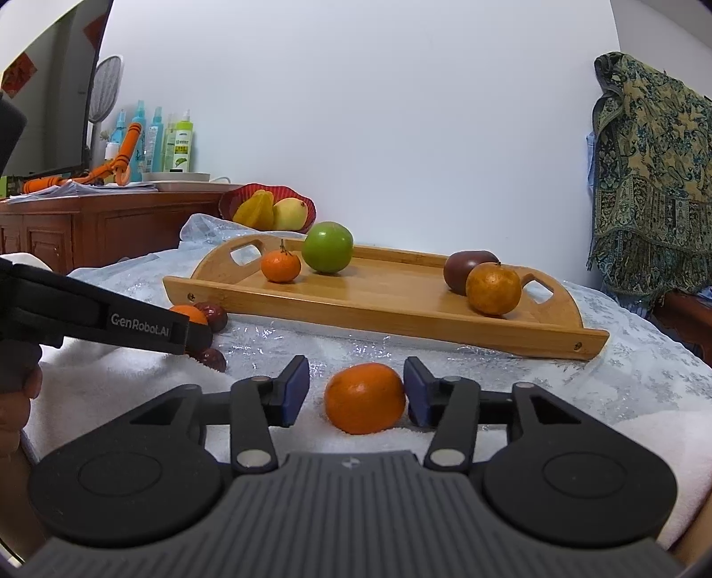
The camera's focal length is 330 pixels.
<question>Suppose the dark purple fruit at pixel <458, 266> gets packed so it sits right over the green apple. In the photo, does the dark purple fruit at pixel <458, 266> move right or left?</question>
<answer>left</answer>
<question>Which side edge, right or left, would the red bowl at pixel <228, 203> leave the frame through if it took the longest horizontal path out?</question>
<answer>right</answer>
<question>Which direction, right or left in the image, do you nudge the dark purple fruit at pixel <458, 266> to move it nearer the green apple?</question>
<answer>left</answer>
